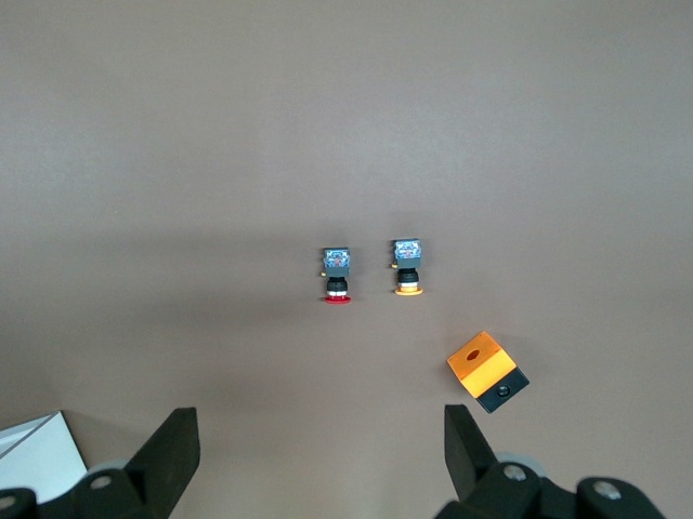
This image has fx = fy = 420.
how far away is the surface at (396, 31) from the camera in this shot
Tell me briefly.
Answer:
The distance between the lens and the surface at (396, 31) is 54.4 cm.
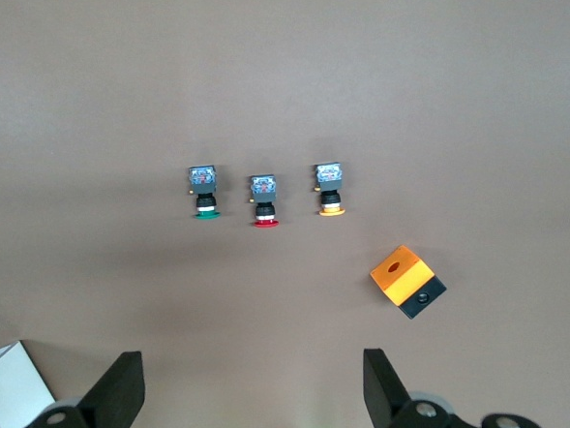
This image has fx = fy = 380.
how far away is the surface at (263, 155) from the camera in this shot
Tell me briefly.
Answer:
The distance between the lens and the surface at (263, 155) is 56.0 cm.
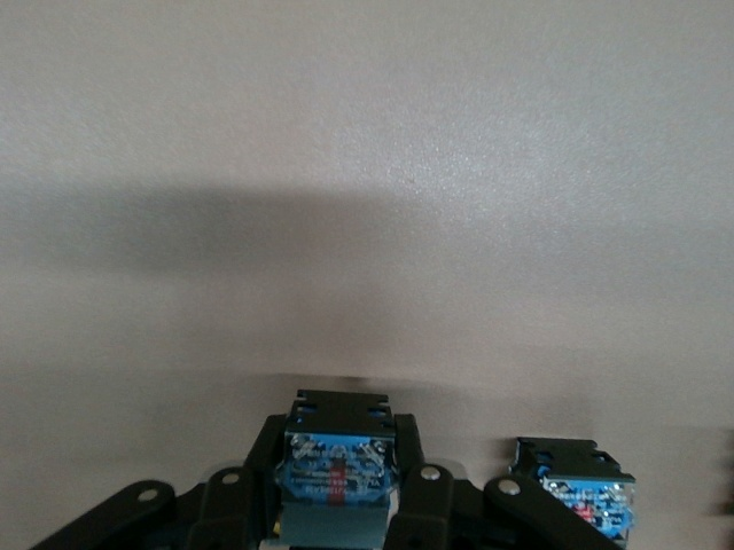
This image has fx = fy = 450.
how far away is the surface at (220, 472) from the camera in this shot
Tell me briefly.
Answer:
The distance between the lens and the surface at (220, 472) is 11.7 cm.
